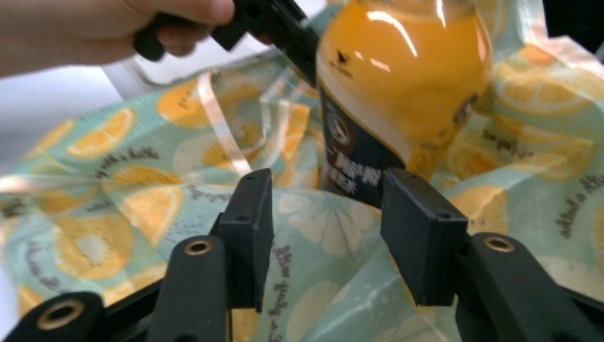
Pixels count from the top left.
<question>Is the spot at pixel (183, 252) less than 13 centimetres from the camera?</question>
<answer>yes</answer>
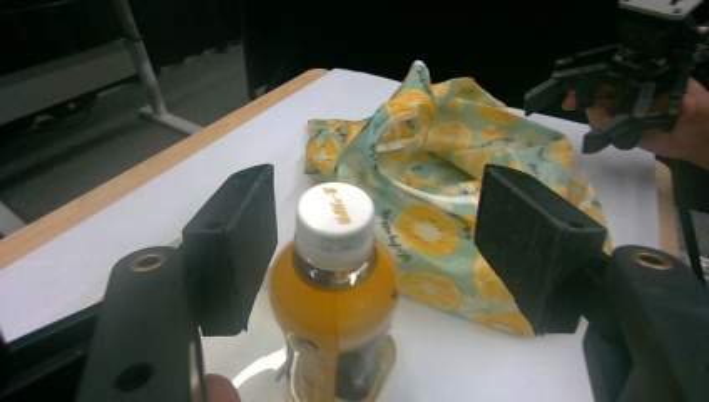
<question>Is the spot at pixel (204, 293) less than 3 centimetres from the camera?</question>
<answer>no</answer>
